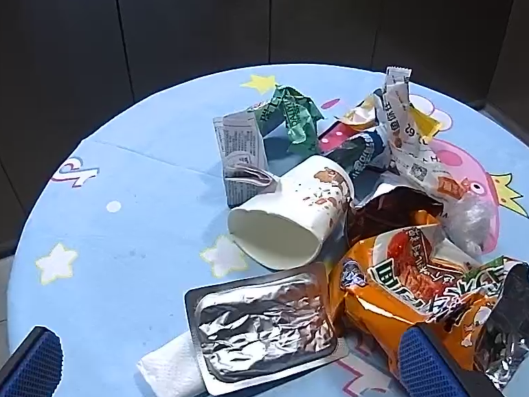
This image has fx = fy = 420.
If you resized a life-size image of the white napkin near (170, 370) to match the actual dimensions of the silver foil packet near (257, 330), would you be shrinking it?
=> no
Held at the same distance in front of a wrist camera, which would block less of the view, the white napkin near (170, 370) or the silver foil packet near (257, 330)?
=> the white napkin
